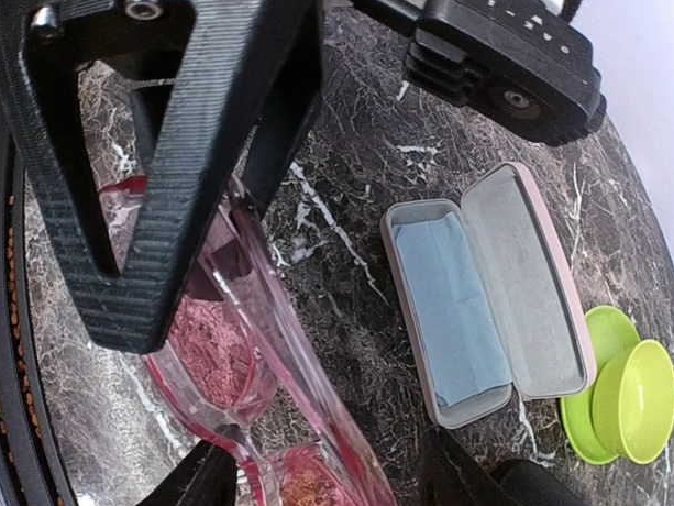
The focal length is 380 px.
What's the straight distance from the spot at pixel 478,42 over to the spot at pixel 548,327? In m, please. Tell me briefly.
=> Looks like 0.212 metres.
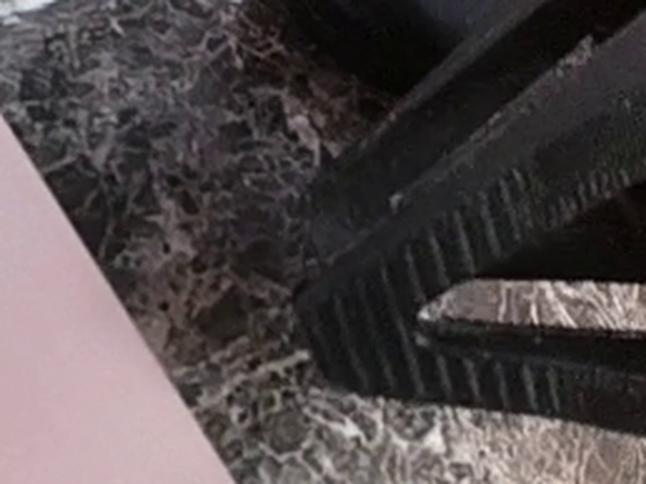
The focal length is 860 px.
What's the straight distance from the spot at pixel 244,402 over to the spot at pixel 171,119? In m, please. Tell me briefly.
=> Looks like 0.064 metres.
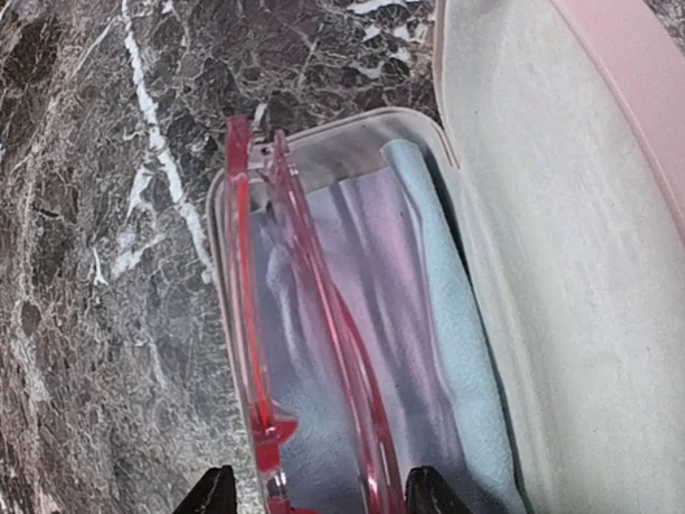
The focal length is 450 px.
What's the straight distance from the spot at pixel 177,489 over to the spot at pixel 494,497? In m, please. Tell me briefly.
=> Looks like 0.102 metres.
